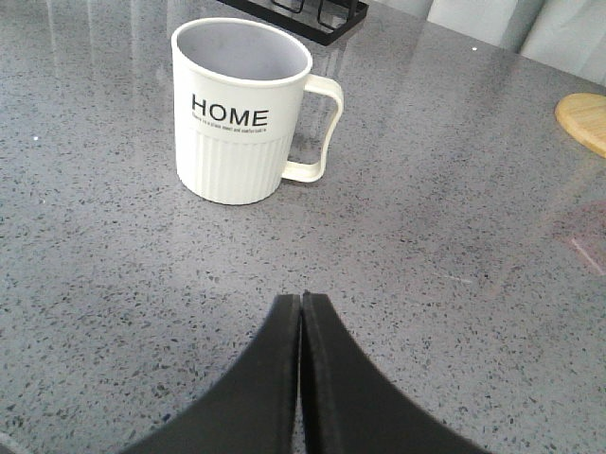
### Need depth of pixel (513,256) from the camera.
The camera is separated from pixel (513,256) by 33.7 cm.

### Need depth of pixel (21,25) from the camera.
The camera is separated from pixel (21,25) by 42.7 cm.

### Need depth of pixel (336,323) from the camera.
The camera is separated from pixel (336,323) by 9.6 cm.

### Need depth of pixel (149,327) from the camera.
The camera is separated from pixel (149,327) by 24.2 cm.

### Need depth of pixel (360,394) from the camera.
The camera is separated from pixel (360,394) by 7.1 cm.

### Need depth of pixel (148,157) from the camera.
The camera is separated from pixel (148,157) by 33.5 cm.

